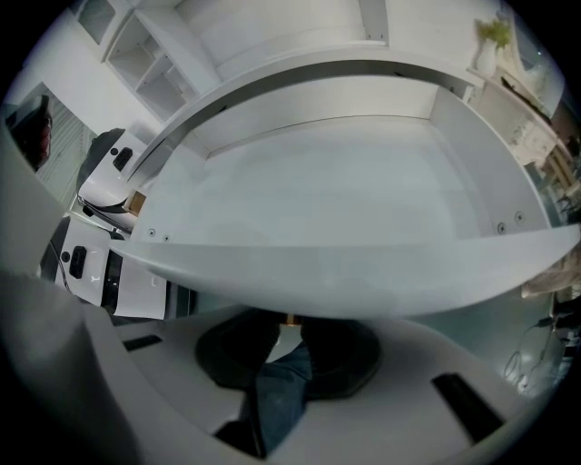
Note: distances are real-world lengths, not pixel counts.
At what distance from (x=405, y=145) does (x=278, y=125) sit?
0.749 ft

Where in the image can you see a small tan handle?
(290, 320)

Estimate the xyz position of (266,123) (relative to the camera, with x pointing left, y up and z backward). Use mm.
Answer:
(47, 213, -227)

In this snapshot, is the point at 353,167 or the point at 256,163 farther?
the point at 256,163

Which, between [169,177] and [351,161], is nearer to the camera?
[351,161]

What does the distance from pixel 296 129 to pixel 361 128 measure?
0.385ft

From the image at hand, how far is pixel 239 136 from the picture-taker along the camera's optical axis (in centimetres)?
25.5

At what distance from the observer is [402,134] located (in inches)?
6.15

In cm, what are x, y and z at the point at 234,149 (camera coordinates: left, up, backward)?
(12.2, 17.9, -26.1)

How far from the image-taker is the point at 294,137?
213 millimetres

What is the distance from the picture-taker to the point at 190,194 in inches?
10.15

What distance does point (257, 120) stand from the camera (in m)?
0.221

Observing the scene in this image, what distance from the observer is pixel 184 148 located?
23.7cm

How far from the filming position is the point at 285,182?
174 mm

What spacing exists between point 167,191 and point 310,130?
303 mm

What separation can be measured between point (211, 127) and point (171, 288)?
109.9cm

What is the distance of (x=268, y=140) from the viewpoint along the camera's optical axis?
0.230m

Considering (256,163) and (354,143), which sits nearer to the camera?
(354,143)
